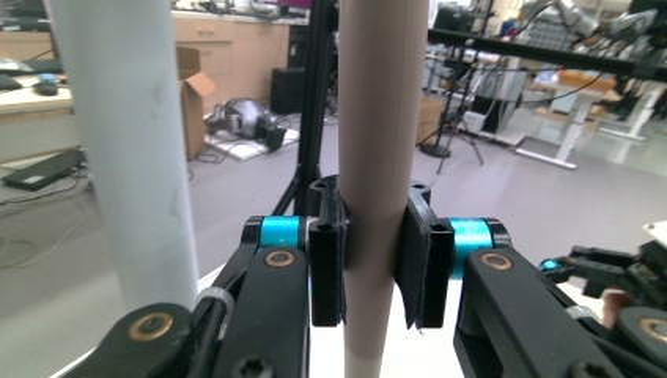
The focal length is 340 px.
Query: Which of the handle near (381, 118) or pixel (321, 103) is the shorter distance from the camera?
Result: The handle near (381, 118).
Query: Report the depth value at pixel (560, 183). [m]
Result: Around 2.66 metres.
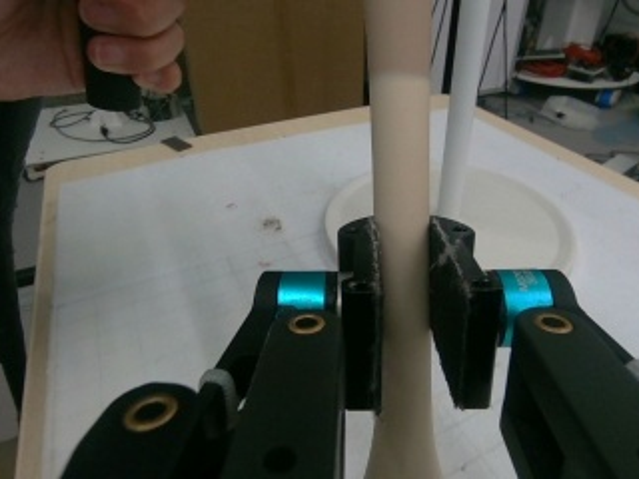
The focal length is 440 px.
Query: Which of the handle near (400, 150) or pixel (98, 88) is the shorter distance from the camera?
Result: The handle near (400, 150).
Query: Report the depth value at pixel (246, 34). [m]
Result: Around 1.56 metres.
